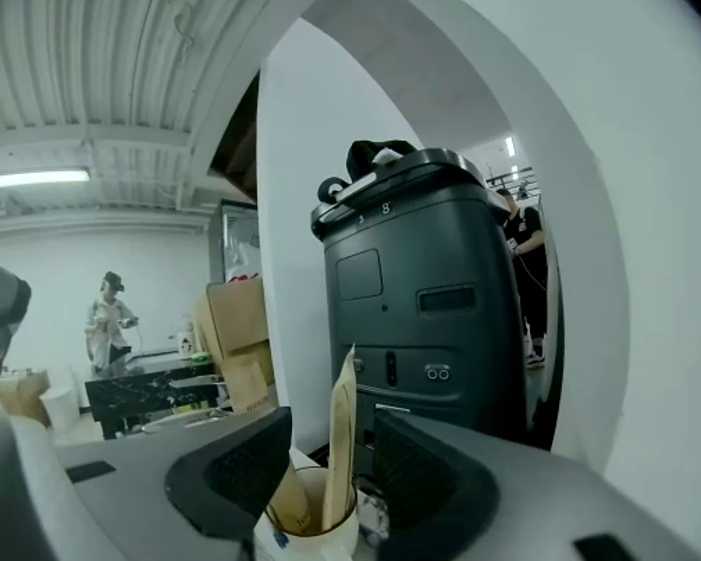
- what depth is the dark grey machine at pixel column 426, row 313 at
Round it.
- 45 cm.
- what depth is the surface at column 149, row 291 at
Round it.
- 216 cm.
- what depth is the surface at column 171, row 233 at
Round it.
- 250 cm.
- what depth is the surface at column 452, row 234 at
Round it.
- 43 cm.
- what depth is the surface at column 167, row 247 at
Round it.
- 244 cm.
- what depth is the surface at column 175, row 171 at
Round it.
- 187 cm.
